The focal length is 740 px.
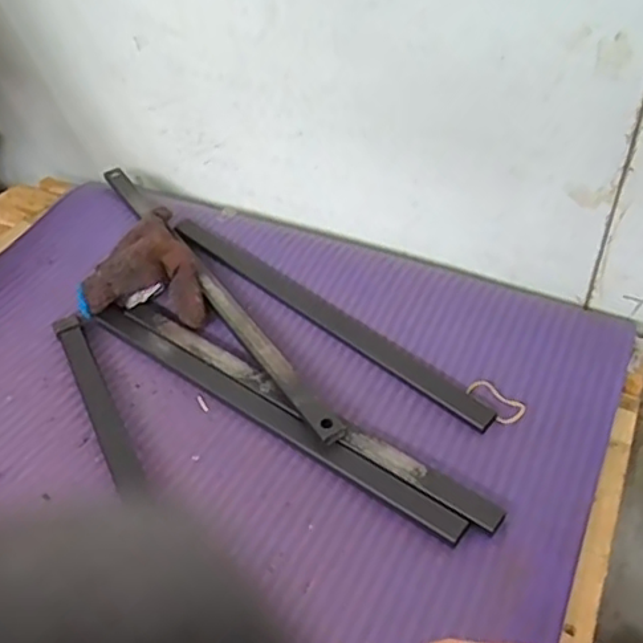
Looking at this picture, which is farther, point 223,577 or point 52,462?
point 52,462

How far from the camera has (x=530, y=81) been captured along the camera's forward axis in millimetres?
632

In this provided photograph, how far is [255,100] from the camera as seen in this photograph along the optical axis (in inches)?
31.58

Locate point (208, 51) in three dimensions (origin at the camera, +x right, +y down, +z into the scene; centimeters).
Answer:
(-12.0, -28.9, 79.1)

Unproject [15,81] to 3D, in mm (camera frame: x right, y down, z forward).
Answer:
(-396, -311, 963)

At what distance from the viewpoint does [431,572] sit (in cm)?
49.2

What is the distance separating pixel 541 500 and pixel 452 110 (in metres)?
0.36

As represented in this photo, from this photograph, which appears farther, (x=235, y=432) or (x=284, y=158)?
(x=284, y=158)

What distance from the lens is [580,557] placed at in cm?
50.6

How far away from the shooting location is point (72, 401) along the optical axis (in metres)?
0.62

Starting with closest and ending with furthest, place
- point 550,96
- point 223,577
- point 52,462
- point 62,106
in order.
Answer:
1. point 223,577
2. point 52,462
3. point 550,96
4. point 62,106

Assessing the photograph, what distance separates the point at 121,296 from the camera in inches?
26.85

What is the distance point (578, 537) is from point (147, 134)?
667 millimetres

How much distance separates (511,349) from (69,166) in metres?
0.67

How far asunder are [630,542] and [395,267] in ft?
1.54

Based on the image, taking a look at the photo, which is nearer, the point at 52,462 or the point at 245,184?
the point at 52,462

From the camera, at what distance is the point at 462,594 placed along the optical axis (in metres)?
0.48

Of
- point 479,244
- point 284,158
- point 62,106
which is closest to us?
point 479,244

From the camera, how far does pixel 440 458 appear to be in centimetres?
56.3

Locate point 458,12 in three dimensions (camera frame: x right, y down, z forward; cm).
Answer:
(11.8, -26.7, 63.5)

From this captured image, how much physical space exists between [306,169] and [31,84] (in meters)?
0.40

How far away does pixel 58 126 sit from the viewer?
0.97 m

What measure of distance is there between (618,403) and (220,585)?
0.37m
